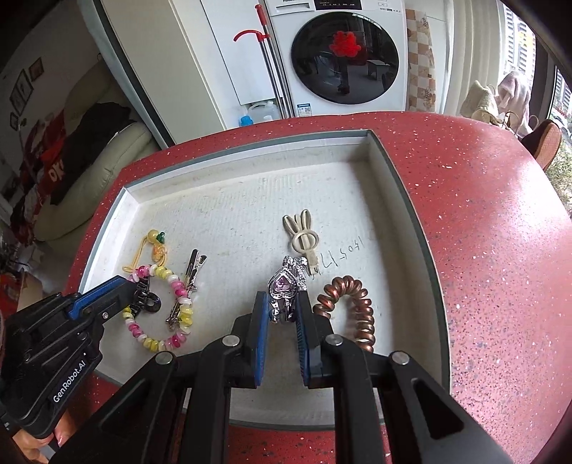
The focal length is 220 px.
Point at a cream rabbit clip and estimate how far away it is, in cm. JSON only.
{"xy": [302, 235], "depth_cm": 15.7}
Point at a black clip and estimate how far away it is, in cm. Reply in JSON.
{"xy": [148, 302], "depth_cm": 14.9}
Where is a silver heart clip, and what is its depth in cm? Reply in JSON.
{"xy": [284, 291], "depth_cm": 12.9}
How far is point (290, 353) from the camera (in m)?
0.120
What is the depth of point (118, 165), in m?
0.613
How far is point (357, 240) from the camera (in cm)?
15.0
